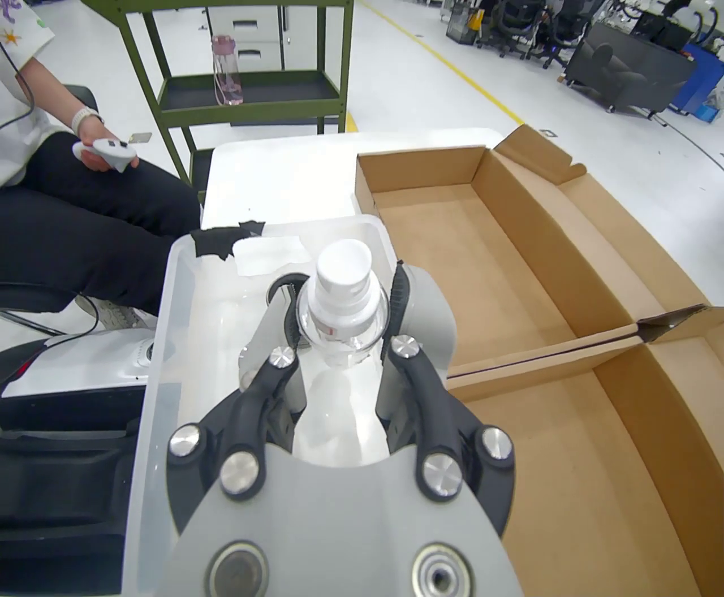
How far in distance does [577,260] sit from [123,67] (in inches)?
138.41

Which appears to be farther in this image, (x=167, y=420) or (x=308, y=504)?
(x=167, y=420)

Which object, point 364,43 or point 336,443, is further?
point 364,43

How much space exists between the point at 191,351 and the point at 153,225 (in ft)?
1.355

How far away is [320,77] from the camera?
1135 mm

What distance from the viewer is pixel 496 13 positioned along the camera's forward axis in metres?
2.624

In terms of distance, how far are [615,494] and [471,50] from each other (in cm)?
415.2

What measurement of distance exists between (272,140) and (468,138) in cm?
39.5

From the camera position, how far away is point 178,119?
85.8 centimetres

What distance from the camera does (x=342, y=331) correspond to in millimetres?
101

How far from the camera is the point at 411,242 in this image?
0.375m

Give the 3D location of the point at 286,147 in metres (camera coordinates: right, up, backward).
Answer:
(-0.127, 0.265, -0.502)

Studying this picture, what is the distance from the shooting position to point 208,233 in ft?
0.788

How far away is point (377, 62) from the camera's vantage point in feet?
8.033

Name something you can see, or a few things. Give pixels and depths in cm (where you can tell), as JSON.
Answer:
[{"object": "bin", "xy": [481, 238], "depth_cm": 38.3}, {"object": "clear round collar", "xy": [343, 294]}]

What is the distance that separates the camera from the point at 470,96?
2.107 m

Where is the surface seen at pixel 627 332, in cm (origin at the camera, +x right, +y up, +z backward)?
(25.7, -4.1, -23.6)

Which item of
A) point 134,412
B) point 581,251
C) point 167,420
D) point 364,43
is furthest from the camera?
point 364,43
